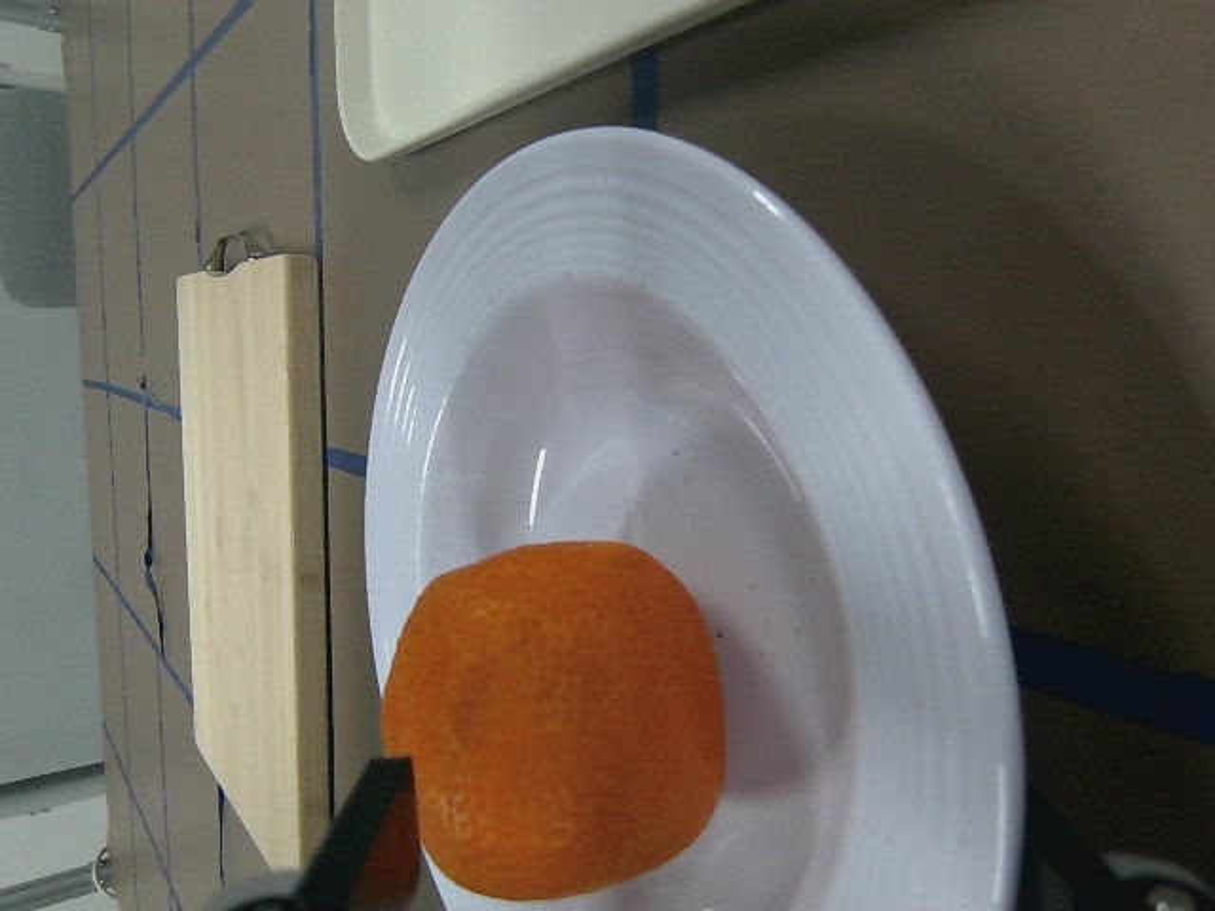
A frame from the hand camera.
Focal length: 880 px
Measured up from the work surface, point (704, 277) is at 2.9 cm.
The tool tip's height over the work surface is 3.6 cm.
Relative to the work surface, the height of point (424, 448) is 2.7 cm.
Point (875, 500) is 2.9 cm above the work surface.
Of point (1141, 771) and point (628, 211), point (628, 211) is higher.
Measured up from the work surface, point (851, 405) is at 3.0 cm.
